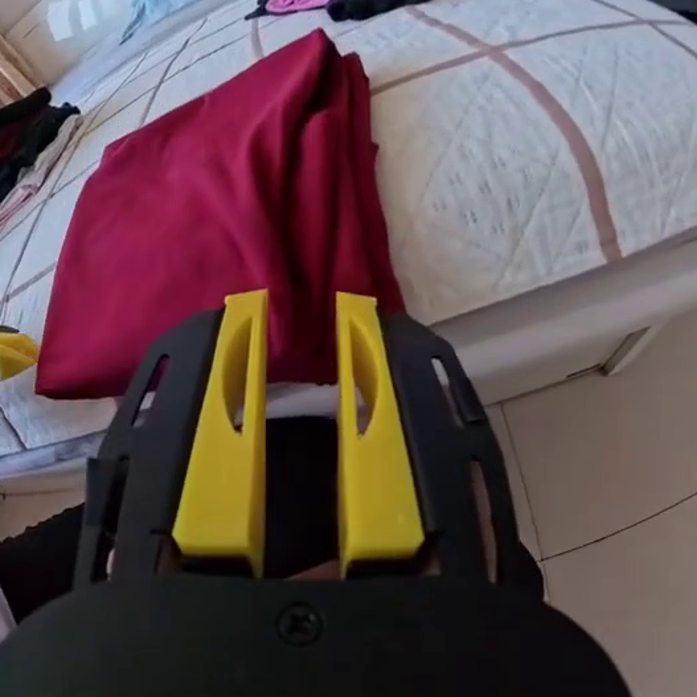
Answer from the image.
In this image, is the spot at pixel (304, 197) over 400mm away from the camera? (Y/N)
N
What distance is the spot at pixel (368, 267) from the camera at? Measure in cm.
18.7cm
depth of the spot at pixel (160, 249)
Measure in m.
0.229m
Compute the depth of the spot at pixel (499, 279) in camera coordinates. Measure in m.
0.206m
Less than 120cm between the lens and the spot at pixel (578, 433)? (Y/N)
Y
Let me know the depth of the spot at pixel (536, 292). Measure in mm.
216mm
